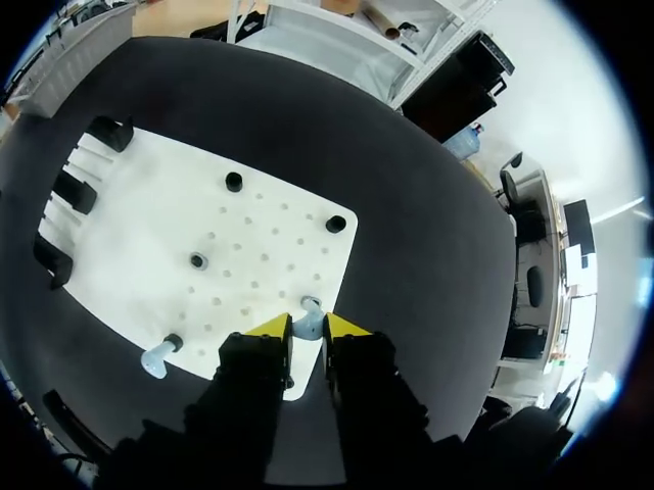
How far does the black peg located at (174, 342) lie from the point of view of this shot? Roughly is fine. Roughly 106 mm
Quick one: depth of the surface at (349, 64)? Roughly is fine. Roughly 1123 mm
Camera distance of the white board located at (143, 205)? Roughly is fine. Roughly 123 mm
